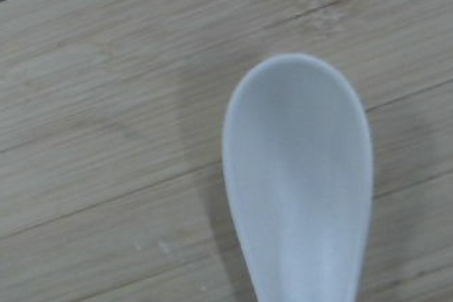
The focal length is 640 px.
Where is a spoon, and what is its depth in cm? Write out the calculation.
Position in the image: (296, 137)
Endpoints: (236, 226), (367, 226)
Apparent size = 367 - 236 = 131 px
Actual size ~ 3.2 cm
Distance = focal length * actual size / apparent size = 640 * 3.2 / 131 = 15.6 cm
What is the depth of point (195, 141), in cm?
17.2
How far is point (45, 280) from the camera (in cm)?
16.9
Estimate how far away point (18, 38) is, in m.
0.179
